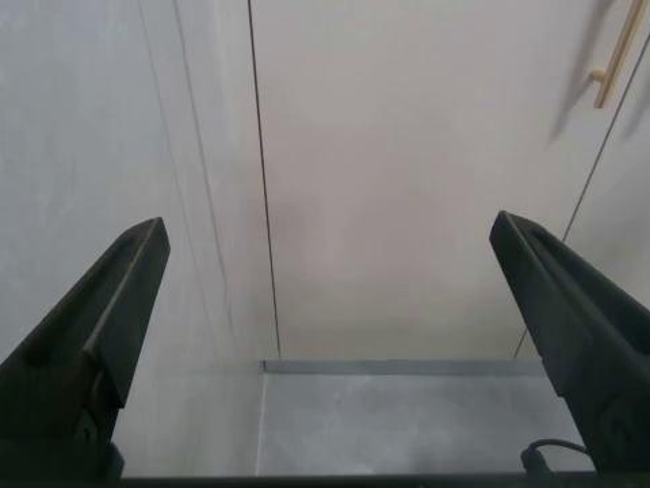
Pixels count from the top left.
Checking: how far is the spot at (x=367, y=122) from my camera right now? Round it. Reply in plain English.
Depth: 52 centimetres.

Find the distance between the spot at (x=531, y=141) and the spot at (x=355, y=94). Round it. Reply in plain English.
~23 centimetres

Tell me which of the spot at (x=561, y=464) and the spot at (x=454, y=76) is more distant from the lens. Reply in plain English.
The spot at (x=561, y=464) is more distant.

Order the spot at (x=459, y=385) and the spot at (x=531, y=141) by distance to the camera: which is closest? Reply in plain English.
It's the spot at (x=531, y=141).

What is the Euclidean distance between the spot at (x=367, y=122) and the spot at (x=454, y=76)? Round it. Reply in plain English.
Around 10 centimetres, point to point.

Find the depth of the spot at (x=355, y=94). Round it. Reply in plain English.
Depth: 49 centimetres.

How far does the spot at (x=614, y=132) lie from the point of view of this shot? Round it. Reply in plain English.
55 centimetres, roughly.

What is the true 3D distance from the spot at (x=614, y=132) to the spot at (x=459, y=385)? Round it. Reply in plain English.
It comes to 51 centimetres.

